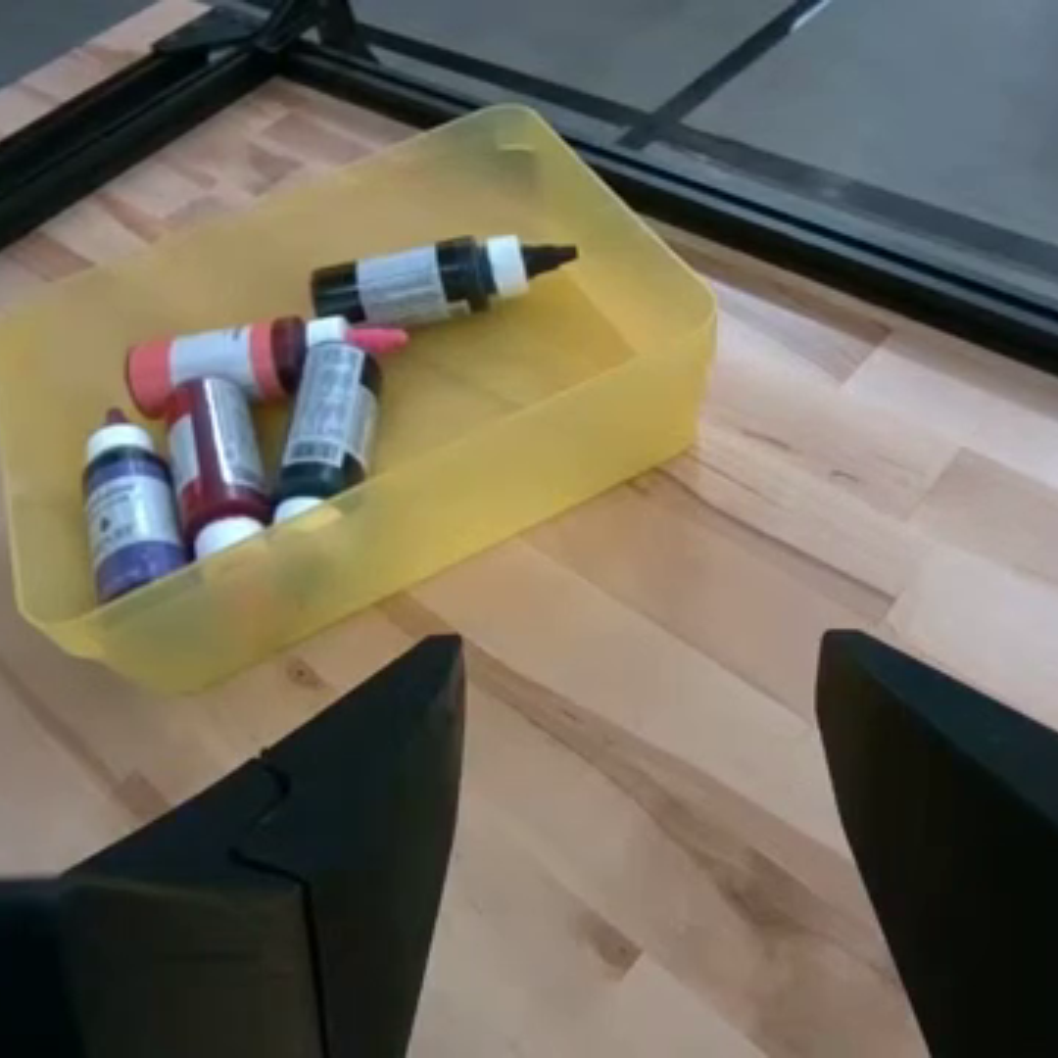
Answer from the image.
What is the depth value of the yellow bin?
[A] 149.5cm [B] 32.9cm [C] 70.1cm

B

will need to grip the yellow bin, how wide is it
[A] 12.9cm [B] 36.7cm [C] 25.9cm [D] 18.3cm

C

